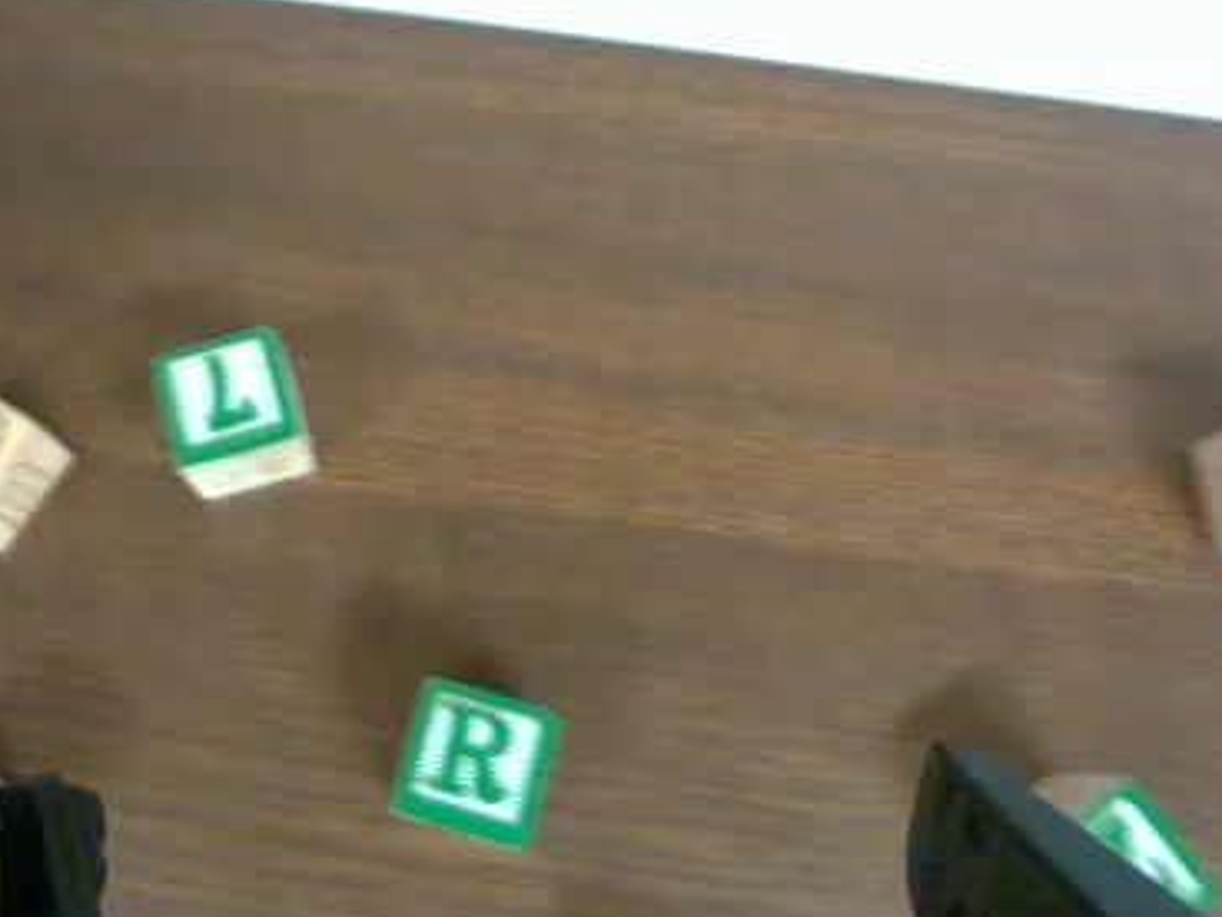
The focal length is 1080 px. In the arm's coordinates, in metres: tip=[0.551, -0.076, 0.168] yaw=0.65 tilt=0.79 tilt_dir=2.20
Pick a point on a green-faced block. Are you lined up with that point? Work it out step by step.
Green-faced block: at (473, 782)
Spot straight below the gripper: (449, 827)
Error right in the picture ≈ 0.005 m
Error up in the picture ≈ 0.010 m
Picture right, in the arm's axes = (cos(yaw), sin(yaw)) = (cos(0.65), sin(0.65)) = (0.796, 0.605)
Picture up, in the arm's axes = (-sin(yaw), cos(yaw)) = (-0.605, 0.796)
Move = error right × picture right + error up × picture up = 0.005 × (0.796, 0.605) + 0.010 × (-0.605, 0.796) = (-0.002, 0.011) m
Target = tip + move = (0.551, -0.076) + (-0.002, 0.011) = (0.549, -0.065) m
Length of the move = √((-0.002)² + 0.011²) = 0.011 m
Lined up (within 0.02 m)? 0.011 < 0.02, so yes
